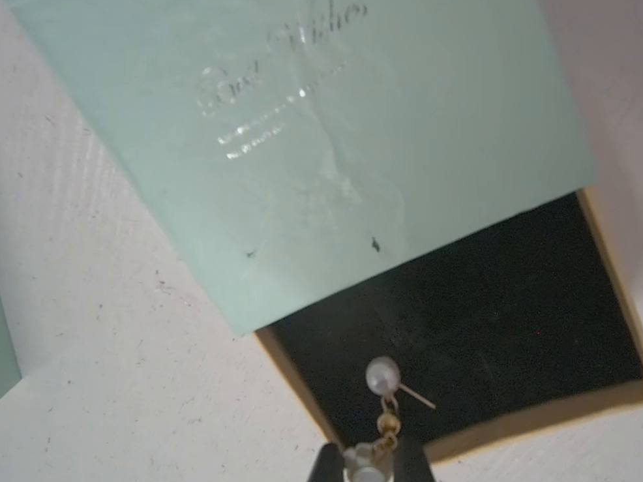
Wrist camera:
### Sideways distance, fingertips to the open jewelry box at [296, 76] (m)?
0.011 m left

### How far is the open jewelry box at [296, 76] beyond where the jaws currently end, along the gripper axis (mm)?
around 29 mm

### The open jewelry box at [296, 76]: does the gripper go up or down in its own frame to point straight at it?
up

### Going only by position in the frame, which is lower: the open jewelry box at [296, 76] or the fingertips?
the fingertips

